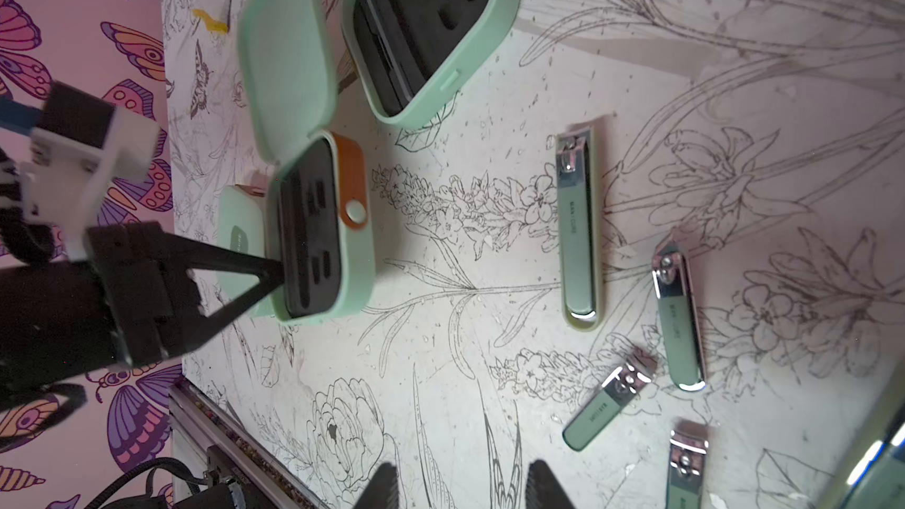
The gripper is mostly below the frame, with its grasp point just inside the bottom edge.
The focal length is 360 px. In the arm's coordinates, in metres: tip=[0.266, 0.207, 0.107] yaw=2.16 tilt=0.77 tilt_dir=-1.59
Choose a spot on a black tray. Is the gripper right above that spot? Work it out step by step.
Black tray: pixel (305, 235)
Spot straight below the gripper: (590, 383)
Gap right in the image ≈ -0.173 m
Gap up in the image ≈ 0.071 m
Image right, in the arm's axes = (cos(yaw), sin(yaw)) = (cos(2.16), sin(2.16)) = (-0.556, 0.831)
Image up, in the arm's axes = (-sin(yaw), cos(yaw)) = (-0.831, -0.556)
Move = gap right × image right + gap up × image up = -0.173 × (-0.556, 0.831) + 0.071 × (-0.831, -0.556) = (0.037, -0.183) m
New position = tip + move = (0.266, 0.207) + (0.037, -0.183) = (0.303, 0.024) m
Length of the move = √(0.037² + (-0.183)²) = 0.187 m
Lined up (within 0.02 m)? 0.187 ≥ 0.02, so no
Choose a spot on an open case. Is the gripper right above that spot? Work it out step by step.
Open case: pixel (346, 278)
Spot straight below the gripper: (590, 383)
Gap right in the image ≈ -0.121 m
Gap up in the image ≈ 0.045 m
Image right, in the arm's axes = (cos(yaw), sin(yaw)) = (cos(2.16), sin(2.16)) = (-0.556, 0.831)
Image up, in the arm's axes = (-sin(yaw), cos(yaw)) = (-0.831, -0.556)
Move = gap right × image right + gap up × image up = -0.121 × (-0.556, 0.831) + 0.045 × (-0.831, -0.556) = (0.030, -0.126) m
New position = tip + move = (0.266, 0.207) + (0.030, -0.126) = (0.296, 0.081) m
Length of the move = √(0.030² + (-0.126)²) = 0.130 m
Lined up (within 0.02 m)? 0.130 ≥ 0.02, so no
